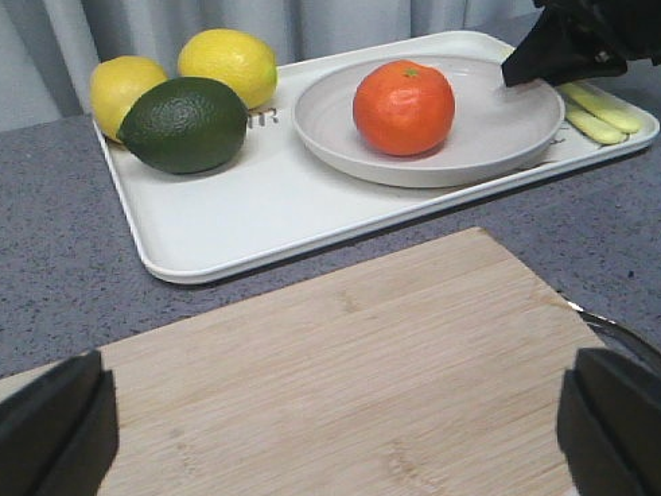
1. The spot at pixel (594, 413) is how far from the camera? Answer in a sentence.
From where the picture was taken, the spot at pixel (594, 413) is about 9.2 cm away.
2. Let me know the depth of the spot at pixel (249, 231). Answer in a sentence.
The depth of the spot at pixel (249, 231) is 41.3 cm.
3. What distance is the spot at pixel (244, 399) from the camera at? Answer in a sentence.
The z-distance from the camera to the spot at pixel (244, 399) is 28.7 cm.
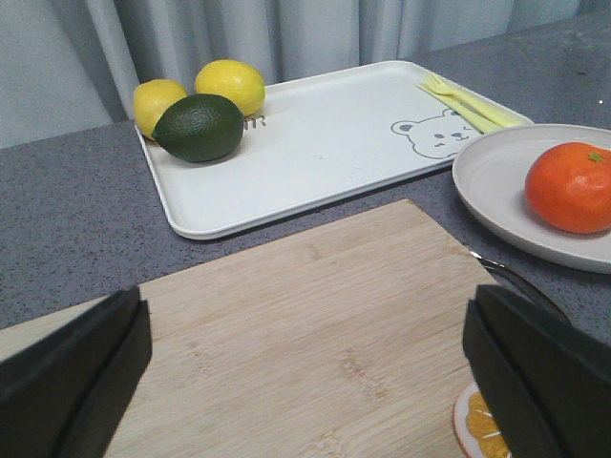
4. The spot at pixel (67, 219) is how far from the camera? Answer in a sentence.
From where the picture was taken, the spot at pixel (67, 219) is about 41.0 cm away.
5. Let me know the depth of the spot at pixel (489, 146). Answer in a sentence.
The depth of the spot at pixel (489, 146) is 44.5 cm.
6. What distance is the spot at pixel (492, 268) from the camera at? Answer in a sentence.
The z-distance from the camera to the spot at pixel (492, 268) is 33.2 cm.
